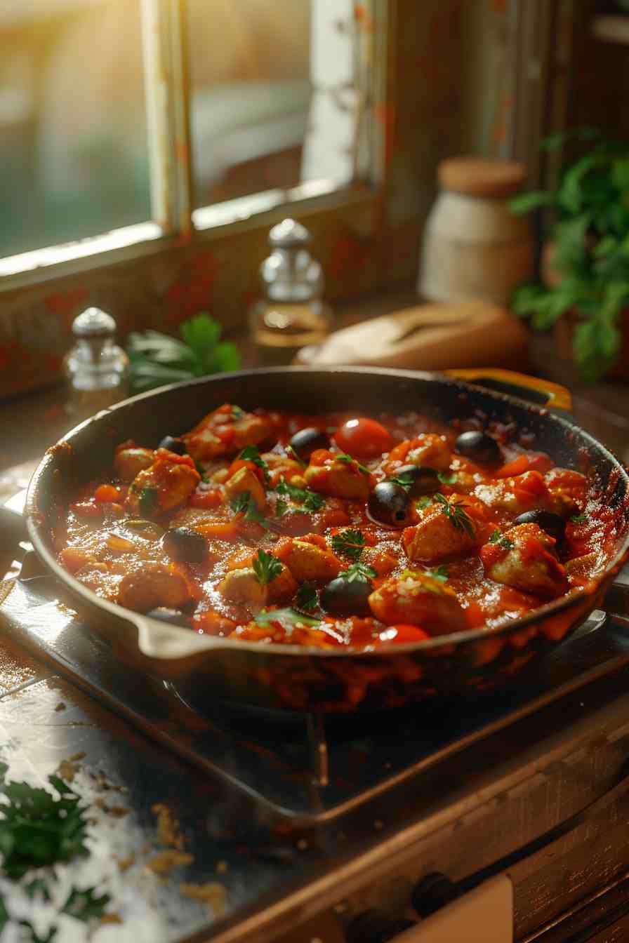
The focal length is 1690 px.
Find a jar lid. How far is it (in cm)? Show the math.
Position in the image: (482, 177)
Edges: (437, 173), (525, 179)
Apparent size = sqrt((525 - 437)**2 + (179 - 173)**2) = 88 px
Real size ~ 6.8 cm
Distance from the camera = focal length * real size / apparent size = 1690 * 6.8 / 88 = 130.6 cm
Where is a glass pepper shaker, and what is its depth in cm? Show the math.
Position in the image: (288, 296)
Edges: (285, 362), (294, 221)
Apparent size = sqrt((294 - 285)**2 + (362 - 221)**2) = 141 px
Real size ~ 10.1 cm
Distance from the camera = focal length * real size / apparent size = 1690 * 10.1 / 141 = 121.1 cm
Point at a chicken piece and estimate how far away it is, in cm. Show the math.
Position in the image: (418, 603)
Edges: (373, 592), (464, 614)
Apparent size = sqrt((464 - 373)**2 + (614 - 592)**2) = 94 px
Real size ~ 4.5 cm
Distance from the camera = focal length * real size / apparent size = 1690 * 4.5 / 94 = 80.9 cm
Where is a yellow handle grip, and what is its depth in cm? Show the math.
Position in the image: (516, 381)
Edges: (444, 370), (571, 398)
Apparent size = sqrt((571 - 444)**2 + (398 - 370)**2) = 130 px
Real size ~ 7.8 cm
Distance from the camera = focal length * real size / apparent size = 1690 * 7.8 / 130 = 101.4 cm
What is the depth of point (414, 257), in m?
1.41
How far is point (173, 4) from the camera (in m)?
1.15
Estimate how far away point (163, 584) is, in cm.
81.5
